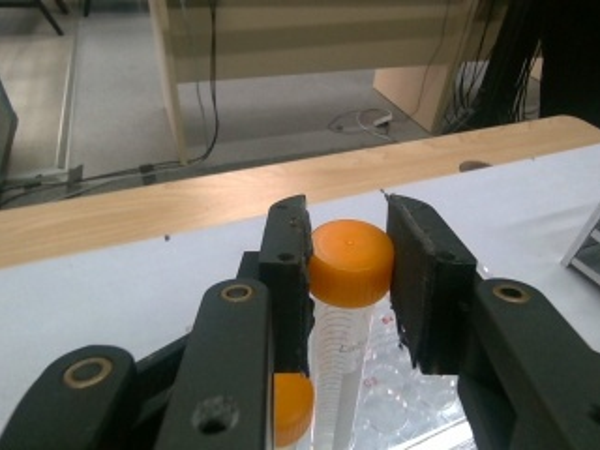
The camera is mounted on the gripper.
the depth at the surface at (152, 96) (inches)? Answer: around 82.6 inches
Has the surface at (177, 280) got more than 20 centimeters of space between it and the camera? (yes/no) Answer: yes
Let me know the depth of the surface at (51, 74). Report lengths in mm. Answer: around 2241 millimeters
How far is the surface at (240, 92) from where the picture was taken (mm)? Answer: around 2138 millimeters
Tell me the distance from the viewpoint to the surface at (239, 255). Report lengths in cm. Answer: around 31.3 centimeters
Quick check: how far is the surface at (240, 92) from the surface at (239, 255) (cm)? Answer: around 198.0 centimeters
